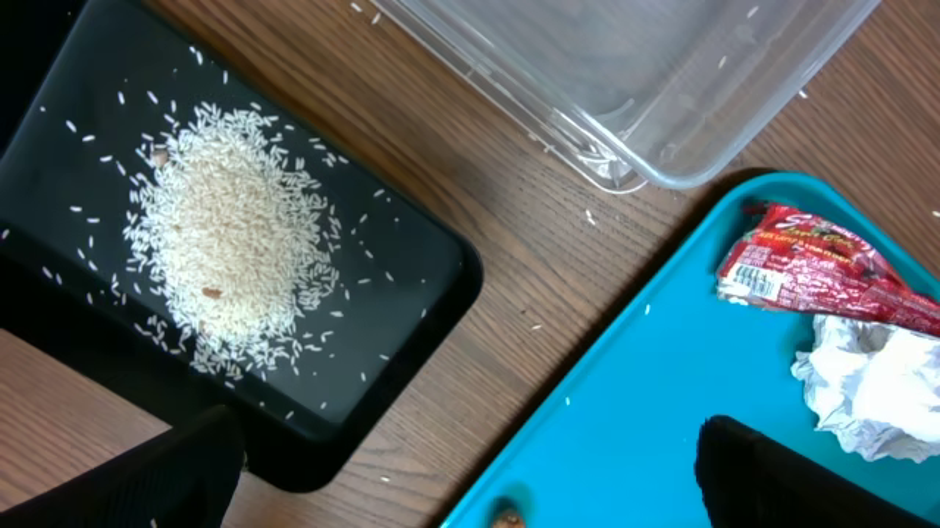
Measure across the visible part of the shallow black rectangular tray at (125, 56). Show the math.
Real size ≈ 19.0 cm
Edges: (112, 389), (297, 121)
Size in pixels = √((297 - 112)² + (389 - 121)²) = 326 px
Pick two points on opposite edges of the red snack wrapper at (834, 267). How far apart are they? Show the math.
Real size ≈ 5.0 cm
Edges: (827, 313), (841, 226)
Size in pixels = √((841 - 827)² + (313 - 226)²) = 88 px
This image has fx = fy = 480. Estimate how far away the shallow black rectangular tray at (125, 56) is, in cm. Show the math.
Distance from the camera = focal length × real size / size in pixels = 480 × 19.0 / 326 = 28.0 cm
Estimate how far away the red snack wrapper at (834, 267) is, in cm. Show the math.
Distance from the camera = focal length × real size / size in pixels = 480 × 5.0 / 88 = 27.3 cm
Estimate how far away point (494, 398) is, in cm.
31.4
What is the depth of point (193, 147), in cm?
26.7
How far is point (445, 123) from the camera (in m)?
0.27
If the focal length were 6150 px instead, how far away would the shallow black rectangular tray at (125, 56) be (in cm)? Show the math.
Distance from the camera = focal length × real size / size in pixels = 6150 × 19.0 / 326 = 358.4 cm
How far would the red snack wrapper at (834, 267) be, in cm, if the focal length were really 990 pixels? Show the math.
Distance from the camera = focal length × real size / size in pixels = 990 × 5.0 / 88 = 56.2 cm
